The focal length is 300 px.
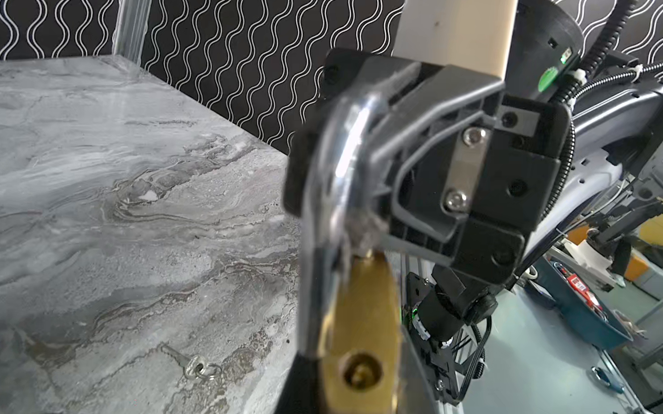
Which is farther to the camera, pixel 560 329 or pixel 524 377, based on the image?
pixel 560 329

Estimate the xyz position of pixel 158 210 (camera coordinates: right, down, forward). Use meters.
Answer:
(-0.223, 0.002, 0.416)

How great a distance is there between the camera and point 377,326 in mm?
63

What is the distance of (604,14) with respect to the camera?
0.458 metres

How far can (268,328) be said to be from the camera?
37.1 centimetres

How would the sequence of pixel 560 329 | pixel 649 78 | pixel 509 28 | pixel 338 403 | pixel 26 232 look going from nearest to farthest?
pixel 338 403, pixel 509 28, pixel 649 78, pixel 26 232, pixel 560 329

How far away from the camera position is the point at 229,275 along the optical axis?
1.302 ft

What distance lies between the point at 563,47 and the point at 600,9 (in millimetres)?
519

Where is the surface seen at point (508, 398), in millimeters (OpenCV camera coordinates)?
(269, 266, 461)

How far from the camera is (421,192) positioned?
9.9cm

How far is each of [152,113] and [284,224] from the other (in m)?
0.311

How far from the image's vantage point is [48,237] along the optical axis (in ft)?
1.095

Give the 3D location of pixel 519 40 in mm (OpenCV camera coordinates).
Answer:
(106, -88, 151)

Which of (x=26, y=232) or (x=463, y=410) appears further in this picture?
(x=463, y=410)

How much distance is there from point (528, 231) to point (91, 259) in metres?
0.391

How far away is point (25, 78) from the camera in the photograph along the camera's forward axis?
477 millimetres

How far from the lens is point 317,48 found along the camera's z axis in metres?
0.610

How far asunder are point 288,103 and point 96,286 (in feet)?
1.585

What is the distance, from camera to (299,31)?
604mm

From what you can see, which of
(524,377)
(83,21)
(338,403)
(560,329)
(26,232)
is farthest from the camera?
(560,329)

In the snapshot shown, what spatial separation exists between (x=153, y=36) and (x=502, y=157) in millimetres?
827

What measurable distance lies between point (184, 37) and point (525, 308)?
3.189ft
